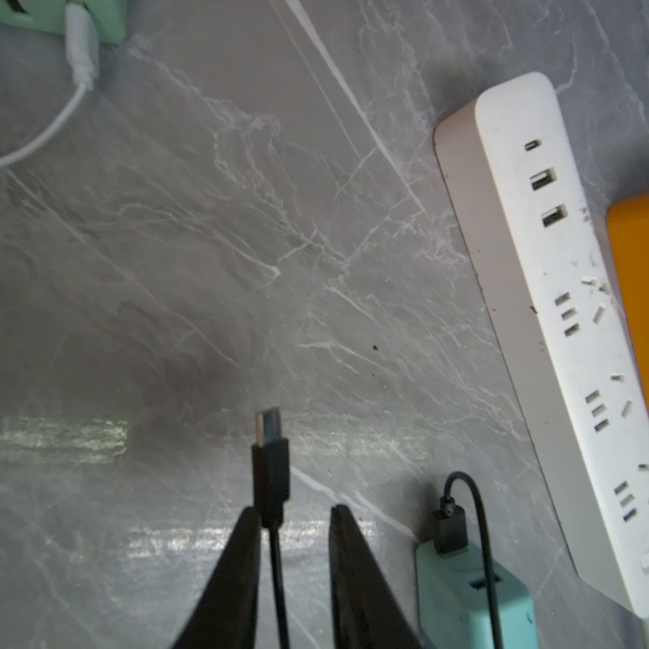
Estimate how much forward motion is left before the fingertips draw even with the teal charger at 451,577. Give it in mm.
About 19 millimeters
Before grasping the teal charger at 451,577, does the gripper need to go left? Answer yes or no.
No
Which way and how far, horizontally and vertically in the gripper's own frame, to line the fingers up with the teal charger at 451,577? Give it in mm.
Right by 58 millimeters, then down by 56 millimeters
